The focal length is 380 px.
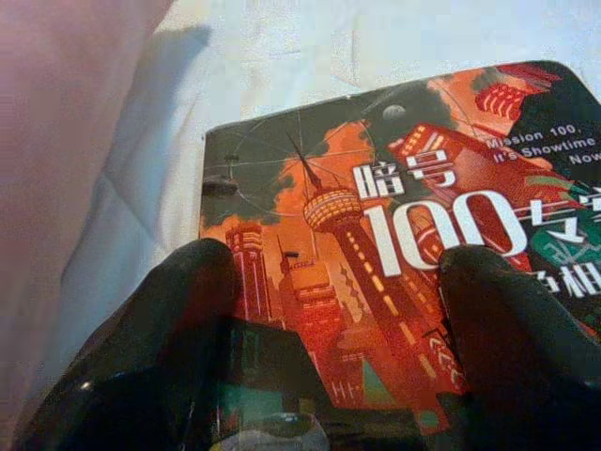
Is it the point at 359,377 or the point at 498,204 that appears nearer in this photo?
the point at 359,377

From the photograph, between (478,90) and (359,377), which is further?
(478,90)

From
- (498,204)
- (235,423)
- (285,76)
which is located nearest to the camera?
(235,423)

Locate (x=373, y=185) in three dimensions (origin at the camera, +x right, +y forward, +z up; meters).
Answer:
(0.022, 0.120, 0.013)

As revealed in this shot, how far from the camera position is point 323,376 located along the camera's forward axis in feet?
0.291

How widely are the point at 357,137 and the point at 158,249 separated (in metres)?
0.079

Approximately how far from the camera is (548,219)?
0.104m

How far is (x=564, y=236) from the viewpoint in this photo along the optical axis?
3.98 inches

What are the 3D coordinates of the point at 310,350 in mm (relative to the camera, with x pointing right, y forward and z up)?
(1, 93, -30)

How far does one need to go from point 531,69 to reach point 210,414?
0.153 metres

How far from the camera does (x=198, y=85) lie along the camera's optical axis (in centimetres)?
18.6

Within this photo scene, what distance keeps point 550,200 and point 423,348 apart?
58 millimetres

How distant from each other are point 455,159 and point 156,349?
10.2 cm

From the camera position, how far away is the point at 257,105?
16.5cm

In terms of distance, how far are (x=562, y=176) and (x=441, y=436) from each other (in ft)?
0.267

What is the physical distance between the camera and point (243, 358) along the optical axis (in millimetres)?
94

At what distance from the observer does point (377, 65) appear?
0.553 feet

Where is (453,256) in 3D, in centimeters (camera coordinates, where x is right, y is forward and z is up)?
(3.6, 9.2, -0.7)

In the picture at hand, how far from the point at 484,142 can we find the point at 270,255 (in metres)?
0.077

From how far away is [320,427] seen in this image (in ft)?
0.271

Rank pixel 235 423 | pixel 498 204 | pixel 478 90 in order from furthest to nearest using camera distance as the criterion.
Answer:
pixel 478 90, pixel 498 204, pixel 235 423

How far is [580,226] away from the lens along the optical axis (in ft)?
0.335

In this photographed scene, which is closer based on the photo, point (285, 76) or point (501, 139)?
point (501, 139)
